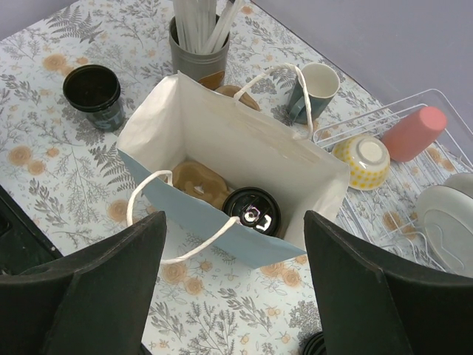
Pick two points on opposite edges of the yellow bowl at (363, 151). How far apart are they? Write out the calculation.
Actual size ≈ 10.9 cm
Edge pixels: (352, 137), (378, 186)
Size in the image = sqrt((378 - 352)^2 + (186 - 137)^2) = 55 px
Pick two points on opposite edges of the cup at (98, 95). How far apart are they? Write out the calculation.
Actual size ≈ 8.5 cm
Edge pixels: (82, 112), (117, 77)
Size in the image = sqrt((117 - 82)^2 + (112 - 77)^2) = 49 px
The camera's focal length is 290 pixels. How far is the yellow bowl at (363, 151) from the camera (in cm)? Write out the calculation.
Distance = focal length * actual size / size in the image = 290 * 10.9 / 55 = 57.5 cm
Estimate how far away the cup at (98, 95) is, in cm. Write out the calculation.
Distance = focal length * actual size / size in the image = 290 * 8.5 / 49 = 50.3 cm
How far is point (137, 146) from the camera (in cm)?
31.2
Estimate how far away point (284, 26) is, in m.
0.737
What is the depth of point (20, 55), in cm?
61.1
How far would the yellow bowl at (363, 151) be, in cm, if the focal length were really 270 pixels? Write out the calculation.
Distance = focal length * actual size / size in the image = 270 * 10.9 / 55 = 53.5 cm
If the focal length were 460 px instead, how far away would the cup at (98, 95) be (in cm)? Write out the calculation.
Distance = focal length * actual size / size in the image = 460 * 8.5 / 49 = 79.8 cm
